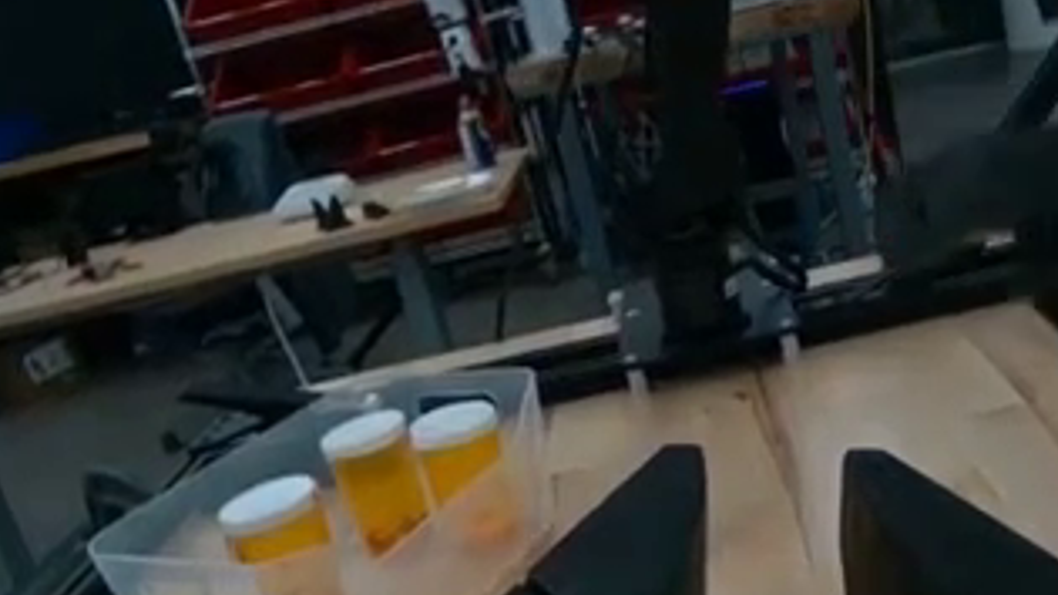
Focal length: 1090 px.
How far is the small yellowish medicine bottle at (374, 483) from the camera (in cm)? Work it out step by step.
Actual size ≈ 4.1 cm
Edge pixels: (341, 497), (415, 466)
Size in the image = √((415 − 341)² + (497 − 466)²) = 80 px
Depth = focal length × actual size ÷ size in the image = 1090 × 4.1 ÷ 80 = 55.9 cm
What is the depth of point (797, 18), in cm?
209.9
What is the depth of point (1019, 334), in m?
0.677
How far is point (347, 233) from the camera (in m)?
2.136
